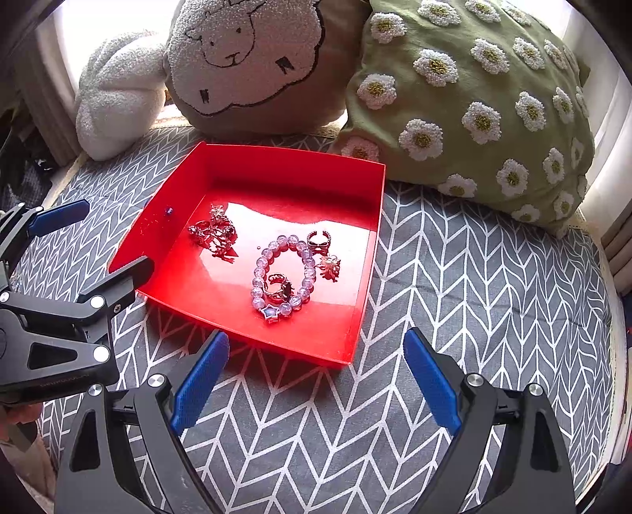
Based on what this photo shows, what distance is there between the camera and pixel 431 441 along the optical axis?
137 millimetres

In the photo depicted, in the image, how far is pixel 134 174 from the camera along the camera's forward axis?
30.4 cm

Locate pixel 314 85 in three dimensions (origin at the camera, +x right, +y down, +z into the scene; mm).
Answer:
(0, -222, 245)

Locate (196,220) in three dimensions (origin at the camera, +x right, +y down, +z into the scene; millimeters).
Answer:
(-131, -48, 247)

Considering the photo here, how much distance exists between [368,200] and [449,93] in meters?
0.151

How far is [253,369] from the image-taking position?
17.3cm

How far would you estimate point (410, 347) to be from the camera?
0.096 meters

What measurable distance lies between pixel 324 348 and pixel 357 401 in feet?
0.163

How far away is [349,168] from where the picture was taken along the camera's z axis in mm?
222

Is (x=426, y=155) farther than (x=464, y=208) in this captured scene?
No

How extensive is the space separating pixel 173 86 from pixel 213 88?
9.5cm

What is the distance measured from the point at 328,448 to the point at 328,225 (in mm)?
199

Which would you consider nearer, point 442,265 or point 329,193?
point 442,265

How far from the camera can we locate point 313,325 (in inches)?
7.45

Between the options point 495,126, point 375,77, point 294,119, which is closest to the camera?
point 495,126

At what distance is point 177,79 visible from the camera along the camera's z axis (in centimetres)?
24.0

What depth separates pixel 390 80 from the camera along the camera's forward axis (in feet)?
0.627
